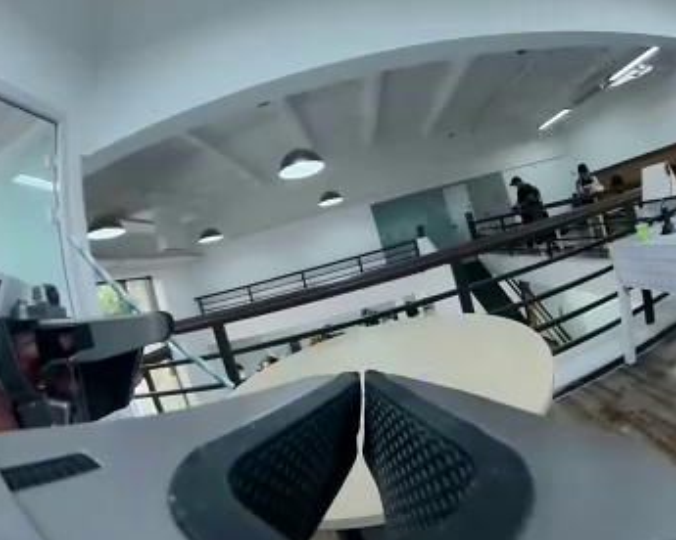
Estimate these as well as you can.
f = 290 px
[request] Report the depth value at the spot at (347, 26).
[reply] 1.34 m.
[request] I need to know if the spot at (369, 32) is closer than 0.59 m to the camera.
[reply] No.
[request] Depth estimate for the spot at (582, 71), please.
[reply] 3.73 m.
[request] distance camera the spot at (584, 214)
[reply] 1.36 m.
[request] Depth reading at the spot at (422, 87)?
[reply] 4.30 m.
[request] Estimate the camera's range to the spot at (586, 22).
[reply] 1.18 m.
